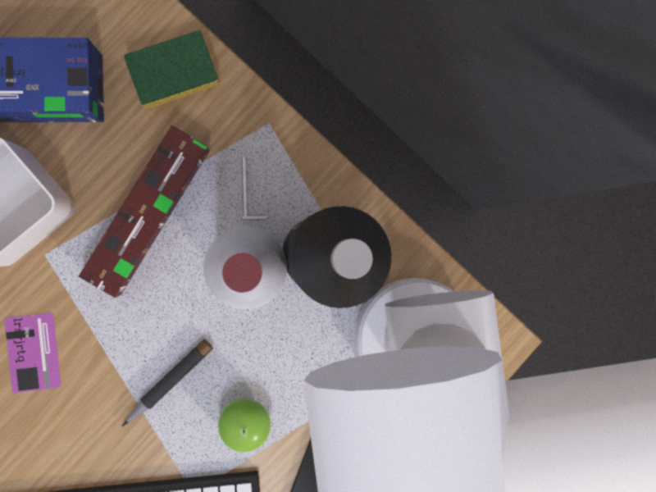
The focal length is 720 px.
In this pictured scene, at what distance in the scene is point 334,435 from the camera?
1.167 feet

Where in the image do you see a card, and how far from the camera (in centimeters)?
(32, 353), 81.8 centimeters

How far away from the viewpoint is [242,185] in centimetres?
83.7

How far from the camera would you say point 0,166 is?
812 millimetres

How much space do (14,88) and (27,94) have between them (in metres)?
0.015

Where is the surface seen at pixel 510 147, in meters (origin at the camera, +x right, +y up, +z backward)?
(0.328, 0.178, -1.294)

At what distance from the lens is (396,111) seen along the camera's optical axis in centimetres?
164.3

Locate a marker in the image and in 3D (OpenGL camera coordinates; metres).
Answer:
(170, 380), at (-0.178, -0.152, -0.817)

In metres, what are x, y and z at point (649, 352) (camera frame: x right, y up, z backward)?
(0.833, -0.275, -1.865)

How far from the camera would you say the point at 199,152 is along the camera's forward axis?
31.40 inches

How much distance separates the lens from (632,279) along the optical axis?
6.103ft

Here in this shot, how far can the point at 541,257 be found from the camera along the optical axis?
1.837 meters

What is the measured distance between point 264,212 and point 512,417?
0.519 metres

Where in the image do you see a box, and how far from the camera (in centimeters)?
(144, 212), 79.2 centimeters

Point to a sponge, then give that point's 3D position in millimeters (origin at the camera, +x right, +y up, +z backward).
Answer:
(171, 70), at (-174, 196, -802)

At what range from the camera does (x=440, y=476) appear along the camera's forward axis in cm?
33.8

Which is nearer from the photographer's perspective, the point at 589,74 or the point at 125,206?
the point at 125,206

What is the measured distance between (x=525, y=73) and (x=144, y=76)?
53.5 centimetres

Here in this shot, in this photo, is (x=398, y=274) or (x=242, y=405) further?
(x=398, y=274)

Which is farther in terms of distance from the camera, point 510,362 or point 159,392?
point 510,362

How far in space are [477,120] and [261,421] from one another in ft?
2.452
